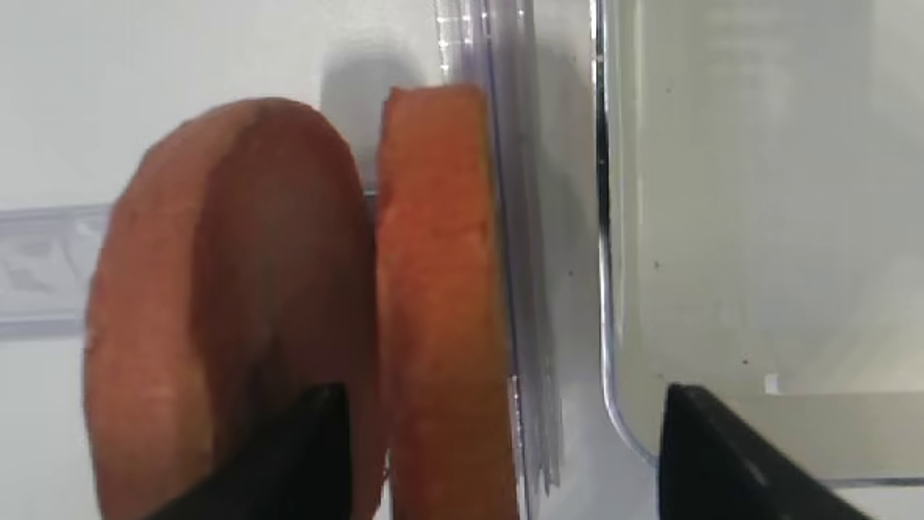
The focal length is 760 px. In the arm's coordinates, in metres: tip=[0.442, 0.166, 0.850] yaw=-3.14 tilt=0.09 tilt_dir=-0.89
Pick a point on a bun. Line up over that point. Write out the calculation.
Bun: at (445, 369)
Where the gripper would land: (507, 415)
Error right in the picture ≈ -0.007 m
Error up in the picture ≈ 0.019 m
Picture right, in the arm's axes = (cos(yaw), sin(yaw)) = (cos(-3.14), sin(-3.14)) = (-1.000, -0.002)
Picture up, in the arm's axes = (-sin(yaw), cos(yaw)) = (0.002, -1.000)
Move = error right × picture right + error up × picture up = -0.007 × (-1.000, -0.002) + 0.019 × (0.002, -1.000) = (0.007, -0.019) m
Goal = tip + move = (0.442, 0.166) + (0.007, -0.019) = (0.449, 0.147) m
Distance to move = √(0.007² + (-0.019)²) = 0.02025 m
Lined up to begin with (within 0.02 m)? 0.02025 ≥ 0.02, so no
